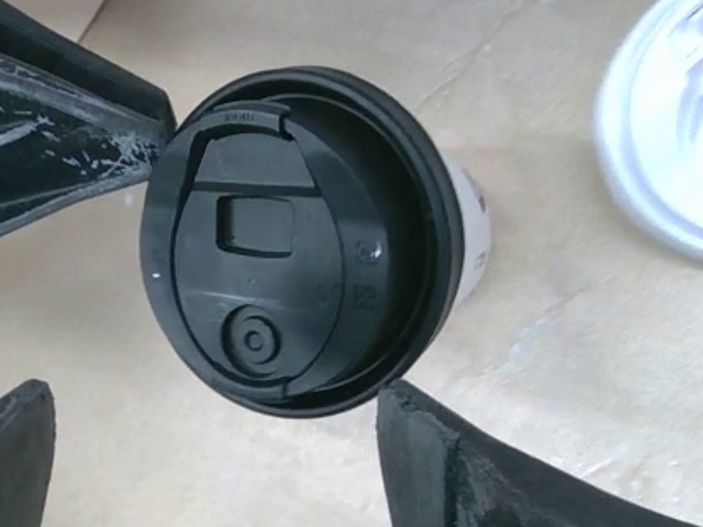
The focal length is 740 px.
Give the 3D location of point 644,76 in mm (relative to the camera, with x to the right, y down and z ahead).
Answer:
(81, -52, 229)

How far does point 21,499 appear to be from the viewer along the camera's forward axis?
117mm

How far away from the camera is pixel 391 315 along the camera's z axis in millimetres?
164

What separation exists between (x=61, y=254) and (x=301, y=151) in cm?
23.9

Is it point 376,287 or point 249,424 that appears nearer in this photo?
point 376,287

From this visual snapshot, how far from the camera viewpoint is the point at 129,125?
17.8cm

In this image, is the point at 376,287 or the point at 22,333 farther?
the point at 22,333

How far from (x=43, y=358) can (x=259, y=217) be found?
25.1 cm

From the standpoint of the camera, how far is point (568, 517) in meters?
0.082

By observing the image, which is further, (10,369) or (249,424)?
(10,369)

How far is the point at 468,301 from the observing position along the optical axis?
28.6cm

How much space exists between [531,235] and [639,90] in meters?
0.064

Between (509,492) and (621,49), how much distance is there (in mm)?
191

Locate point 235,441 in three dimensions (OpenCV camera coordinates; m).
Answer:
(-0.053, 0.081, 0.328)

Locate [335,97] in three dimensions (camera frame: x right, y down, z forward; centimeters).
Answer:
(-0.4, -3.7, 17.0)

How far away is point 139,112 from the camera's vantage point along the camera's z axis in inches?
7.88

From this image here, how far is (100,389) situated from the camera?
356mm

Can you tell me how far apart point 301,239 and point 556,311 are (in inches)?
5.40

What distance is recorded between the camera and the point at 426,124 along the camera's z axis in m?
0.289

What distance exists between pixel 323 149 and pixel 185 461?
225 millimetres

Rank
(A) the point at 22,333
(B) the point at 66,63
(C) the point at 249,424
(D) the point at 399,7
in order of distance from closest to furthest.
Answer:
(B) the point at 66,63 → (D) the point at 399,7 → (C) the point at 249,424 → (A) the point at 22,333

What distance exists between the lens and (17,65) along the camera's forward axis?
0.166 m

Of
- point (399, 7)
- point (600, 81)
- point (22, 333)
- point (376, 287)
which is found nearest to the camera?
point (376, 287)
